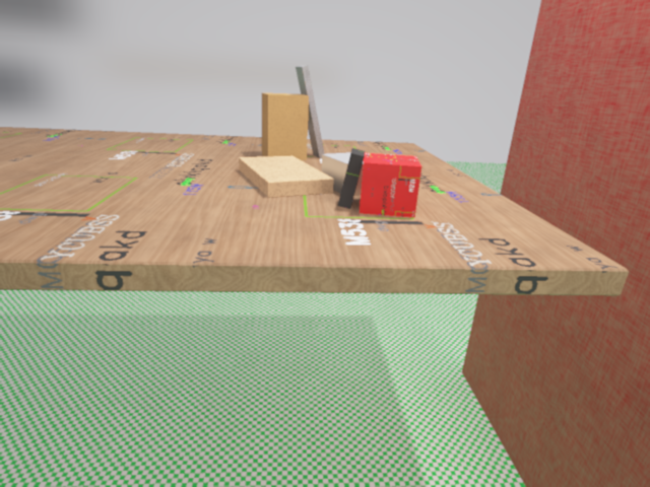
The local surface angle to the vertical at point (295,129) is 0°.
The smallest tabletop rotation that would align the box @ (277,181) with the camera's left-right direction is 66°.
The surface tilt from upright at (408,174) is 0°.
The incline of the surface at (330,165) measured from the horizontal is 90°.
